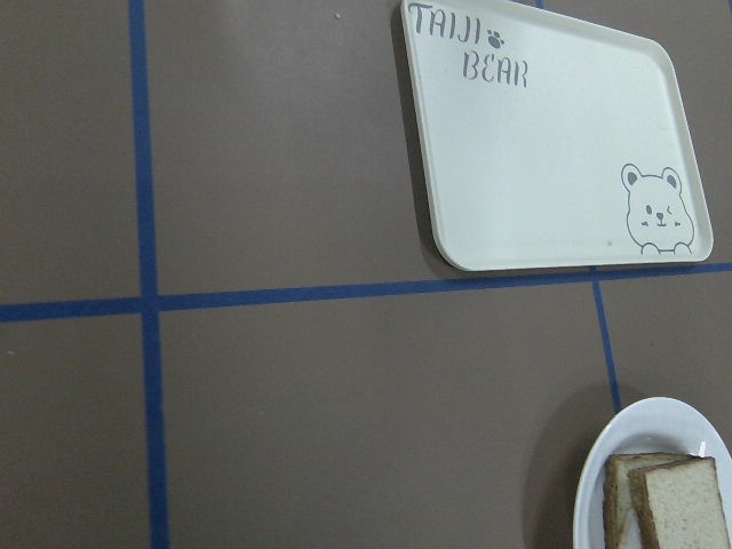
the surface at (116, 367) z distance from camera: 31.2 cm
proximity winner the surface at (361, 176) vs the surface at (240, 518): the surface at (240, 518)
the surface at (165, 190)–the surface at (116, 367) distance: 11.5 cm
